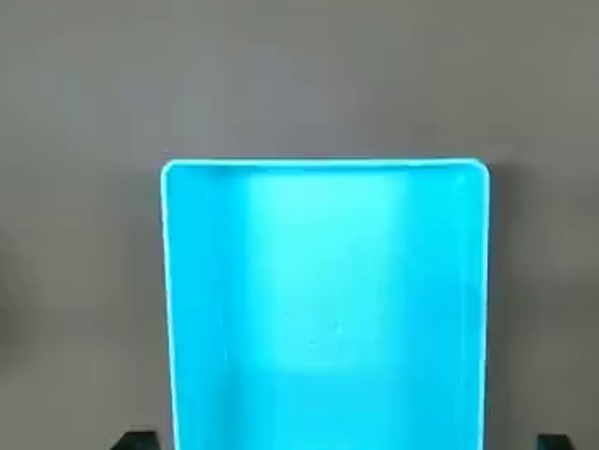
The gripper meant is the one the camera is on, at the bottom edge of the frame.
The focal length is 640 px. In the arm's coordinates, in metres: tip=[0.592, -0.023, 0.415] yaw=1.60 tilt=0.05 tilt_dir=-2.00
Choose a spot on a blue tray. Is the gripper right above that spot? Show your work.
Blue tray: pixel (329, 278)
Where the gripper would land: (404, 245)
Gap right in the image ~ -0.069 m
Gap up in the image ~ -0.030 m
Image right, in the arm's axes = (cos(yaw), sin(yaw)) = (cos(1.60), sin(1.60)) = (-0.029, 1.000)
Image up, in the arm's axes = (-sin(yaw), cos(yaw)) = (-1.000, -0.029)
Move = gap right * image right + gap up * image up = -0.069 * (-0.029, 1.000) + (-0.030) * (-1.000, -0.029) = (0.032, -0.068) m
New position = tip + move = (0.592, -0.023) + (0.032, -0.068) = (0.624, -0.091) m
Distance to move = sqrt(0.032**2 + (-0.068)**2) = 0.075 m
Lined up (within 0.02 m)? 0.075 >= 0.02, so no
